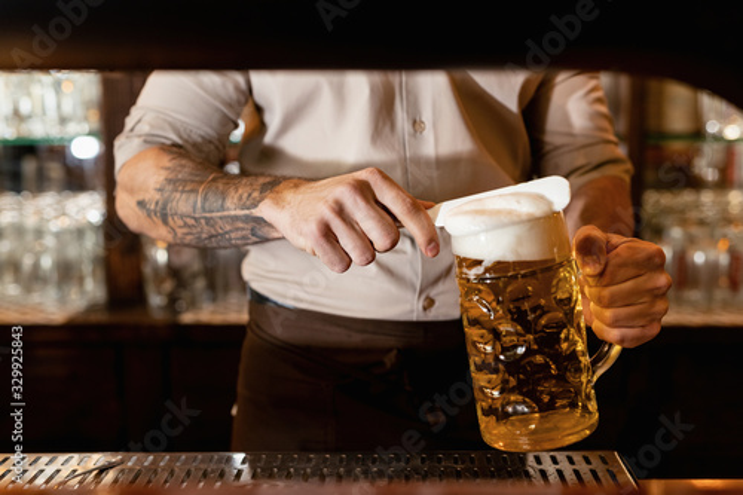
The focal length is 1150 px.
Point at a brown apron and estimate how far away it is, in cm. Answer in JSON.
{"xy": [351, 384], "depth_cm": 115.0}
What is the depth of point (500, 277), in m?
0.855
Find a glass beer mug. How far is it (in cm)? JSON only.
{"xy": [525, 321], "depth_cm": 86.4}
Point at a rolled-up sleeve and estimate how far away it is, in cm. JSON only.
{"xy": [185, 113], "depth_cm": 115.3}
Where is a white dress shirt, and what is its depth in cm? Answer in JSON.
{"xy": [382, 137], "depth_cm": 114.1}
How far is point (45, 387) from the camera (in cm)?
170.7
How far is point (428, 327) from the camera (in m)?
1.152
